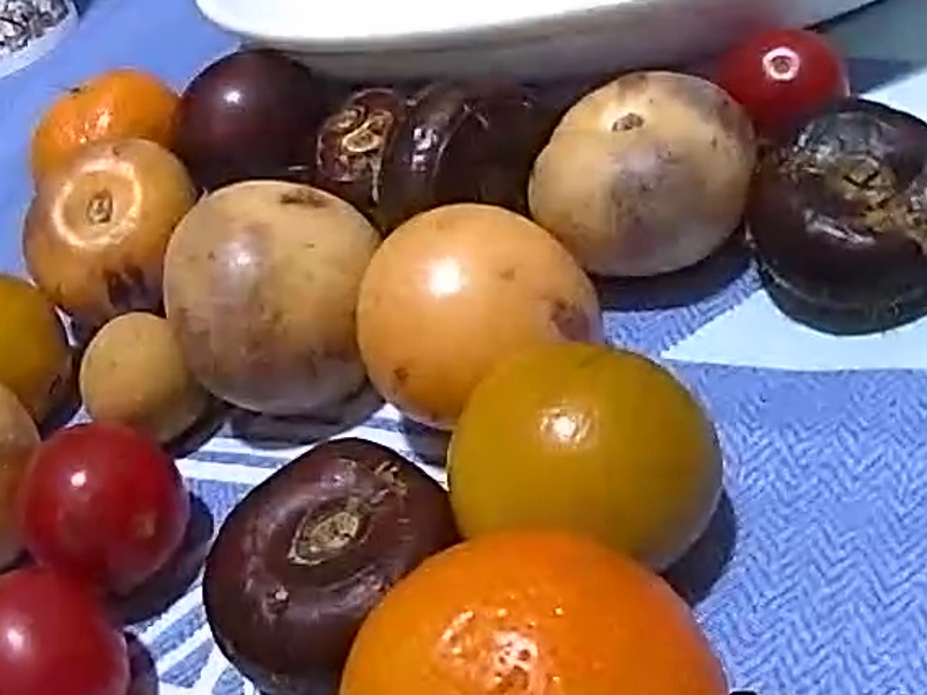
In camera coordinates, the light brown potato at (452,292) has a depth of 15.6 centimetres.
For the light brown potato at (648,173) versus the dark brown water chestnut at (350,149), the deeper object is the dark brown water chestnut.
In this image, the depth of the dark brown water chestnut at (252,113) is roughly 22.3 centimetres.
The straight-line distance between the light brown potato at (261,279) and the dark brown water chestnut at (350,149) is 6.0 centimetres.
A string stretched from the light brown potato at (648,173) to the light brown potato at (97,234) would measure 12.5 centimetres.
